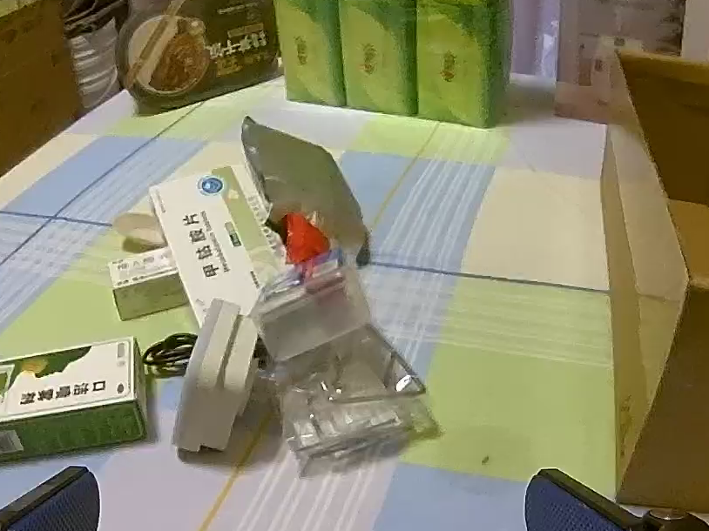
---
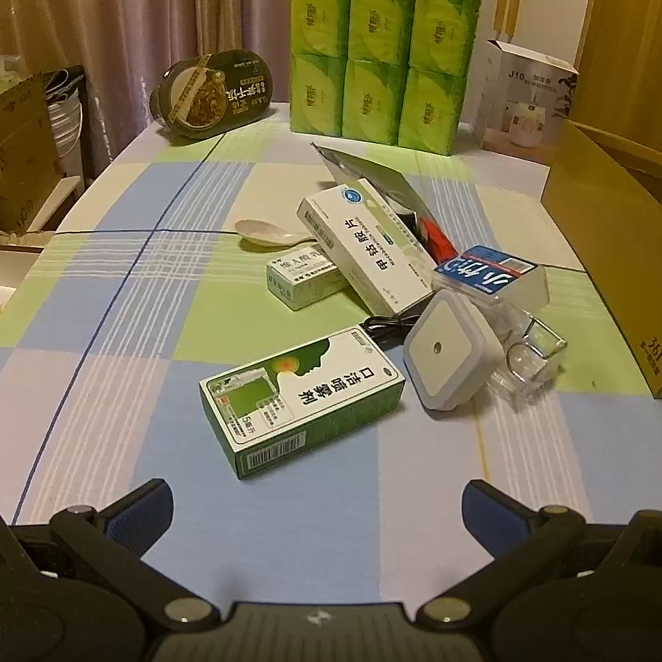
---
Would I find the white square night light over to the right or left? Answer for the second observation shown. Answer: right
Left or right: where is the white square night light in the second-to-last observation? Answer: left
